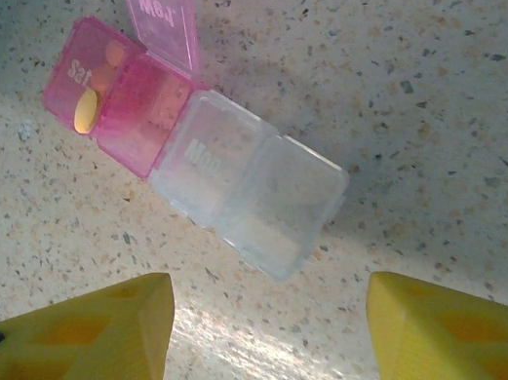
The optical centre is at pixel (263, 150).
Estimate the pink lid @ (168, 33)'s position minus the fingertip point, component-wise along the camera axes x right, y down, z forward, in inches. (-1.2, -2.8, 1.1)
